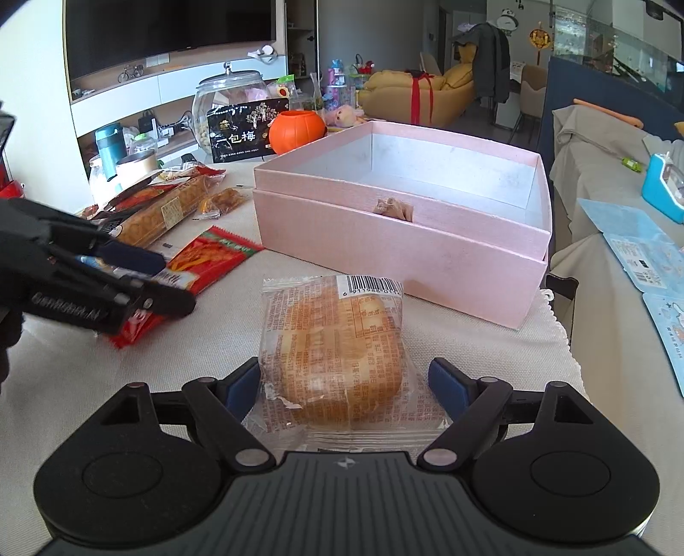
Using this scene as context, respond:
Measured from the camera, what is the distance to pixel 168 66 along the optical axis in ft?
4.643

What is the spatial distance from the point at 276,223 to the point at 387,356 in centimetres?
14.5

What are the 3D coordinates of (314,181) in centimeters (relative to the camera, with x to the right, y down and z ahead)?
(-2.0, -6.5, 18.5)

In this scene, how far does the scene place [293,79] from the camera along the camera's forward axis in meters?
0.729

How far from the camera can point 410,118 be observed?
1.691 meters

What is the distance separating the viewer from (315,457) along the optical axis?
0.183 ft

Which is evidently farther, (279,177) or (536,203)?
(536,203)

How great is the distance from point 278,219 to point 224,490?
0.193 metres

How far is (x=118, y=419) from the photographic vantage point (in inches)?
2.51

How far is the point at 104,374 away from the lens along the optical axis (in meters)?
0.147

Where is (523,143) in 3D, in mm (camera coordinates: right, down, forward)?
(1805, -1481, 2648)

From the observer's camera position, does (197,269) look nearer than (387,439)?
No

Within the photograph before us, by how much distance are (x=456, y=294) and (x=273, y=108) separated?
82.0 centimetres

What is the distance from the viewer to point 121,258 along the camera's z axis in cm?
16.1

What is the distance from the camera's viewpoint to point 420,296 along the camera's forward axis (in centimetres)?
19.5

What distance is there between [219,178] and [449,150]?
10.71 inches

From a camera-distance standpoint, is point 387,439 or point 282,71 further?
point 282,71

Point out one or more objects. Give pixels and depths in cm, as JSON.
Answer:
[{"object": "cloth-covered table", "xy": [491, 341], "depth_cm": 16.7}, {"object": "wrapped bun", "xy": [337, 346], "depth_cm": 11.7}, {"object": "empty pink box", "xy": [397, 252], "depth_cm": 18.4}]
